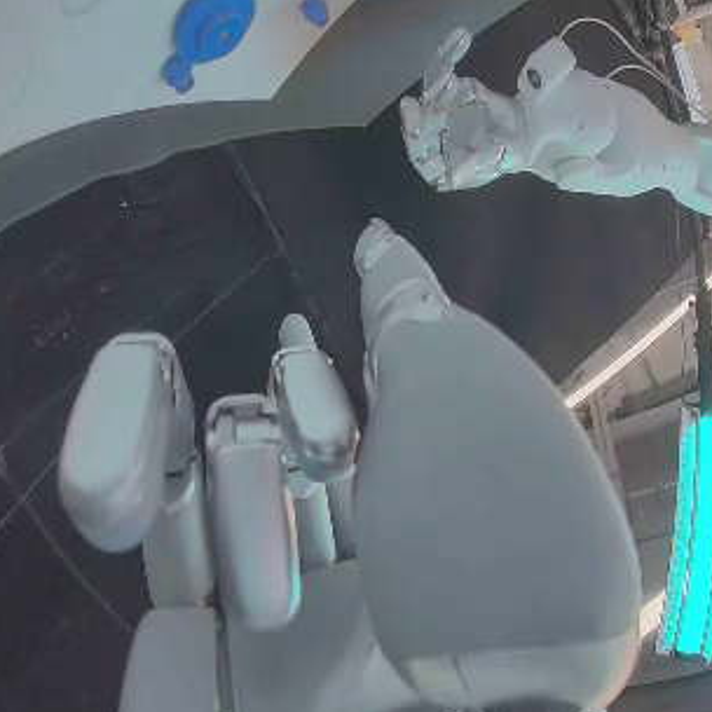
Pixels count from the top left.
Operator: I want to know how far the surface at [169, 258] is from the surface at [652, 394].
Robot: ~360.9 cm
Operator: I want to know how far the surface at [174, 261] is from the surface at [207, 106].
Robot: ~54.8 cm
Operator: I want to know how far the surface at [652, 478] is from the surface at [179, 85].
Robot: ~315.1 cm
